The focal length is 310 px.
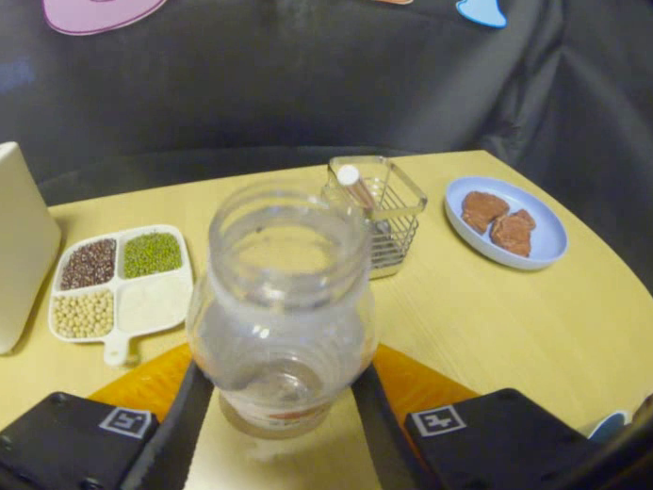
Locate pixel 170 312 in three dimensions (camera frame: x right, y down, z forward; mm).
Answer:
(-129, 67, 230)

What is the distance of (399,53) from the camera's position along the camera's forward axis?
471 mm

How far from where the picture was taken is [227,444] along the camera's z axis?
0.541 ft

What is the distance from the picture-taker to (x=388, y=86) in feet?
1.70

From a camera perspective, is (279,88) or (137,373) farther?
(279,88)

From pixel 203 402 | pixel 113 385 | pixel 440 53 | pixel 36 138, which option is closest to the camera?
pixel 113 385

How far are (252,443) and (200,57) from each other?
1.808 feet

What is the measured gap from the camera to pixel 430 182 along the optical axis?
45.9cm

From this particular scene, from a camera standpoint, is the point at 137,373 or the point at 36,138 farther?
the point at 36,138

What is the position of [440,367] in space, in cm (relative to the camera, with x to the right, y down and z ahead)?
(9.9, 12.1, 23.2)

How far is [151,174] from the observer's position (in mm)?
485

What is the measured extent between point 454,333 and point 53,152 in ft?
2.19

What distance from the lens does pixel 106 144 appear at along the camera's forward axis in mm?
406

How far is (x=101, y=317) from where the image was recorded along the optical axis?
20.8 centimetres

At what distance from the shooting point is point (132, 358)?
0.20m

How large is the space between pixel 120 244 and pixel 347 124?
0.47 meters

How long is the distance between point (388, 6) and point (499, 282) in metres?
0.55

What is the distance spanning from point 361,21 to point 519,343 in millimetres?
591

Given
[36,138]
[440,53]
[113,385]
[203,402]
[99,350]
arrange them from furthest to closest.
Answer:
[440,53]
[36,138]
[99,350]
[203,402]
[113,385]

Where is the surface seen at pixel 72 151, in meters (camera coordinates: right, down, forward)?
(-0.443, -0.181, 0.382)

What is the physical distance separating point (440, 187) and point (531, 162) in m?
0.66

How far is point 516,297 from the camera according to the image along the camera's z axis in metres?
0.30

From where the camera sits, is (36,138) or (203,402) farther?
(36,138)
